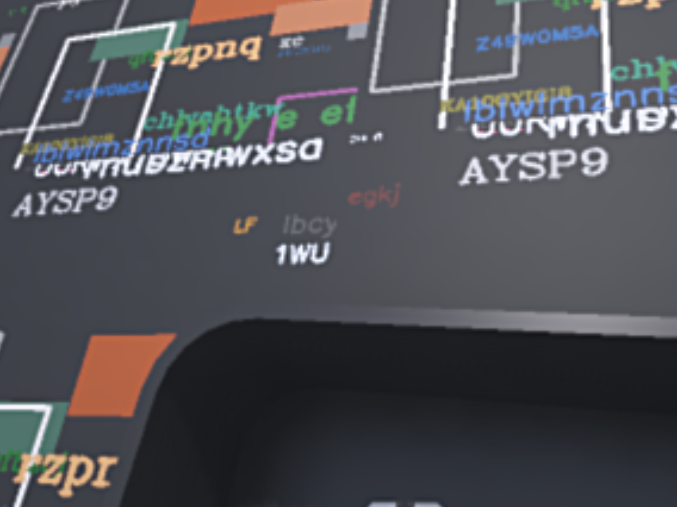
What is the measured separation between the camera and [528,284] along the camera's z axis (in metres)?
0.31

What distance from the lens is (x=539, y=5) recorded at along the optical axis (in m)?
0.42

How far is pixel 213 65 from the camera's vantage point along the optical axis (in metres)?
0.48

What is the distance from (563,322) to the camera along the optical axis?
21.1 centimetres

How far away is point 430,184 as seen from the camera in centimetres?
36.5

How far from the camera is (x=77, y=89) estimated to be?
515 millimetres

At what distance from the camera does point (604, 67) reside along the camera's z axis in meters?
0.37
